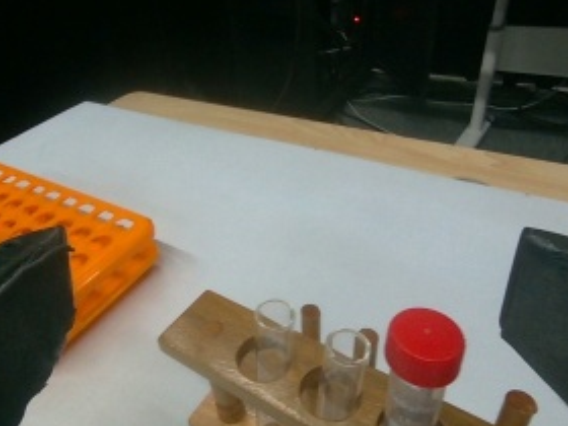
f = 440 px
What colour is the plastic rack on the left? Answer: Bright orange.
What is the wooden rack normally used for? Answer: It is used to hold test tubes upright.
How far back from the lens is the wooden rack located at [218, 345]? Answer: About 0.182 meters.
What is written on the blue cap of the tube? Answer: The cap is red, not blue, and has no visible writing.
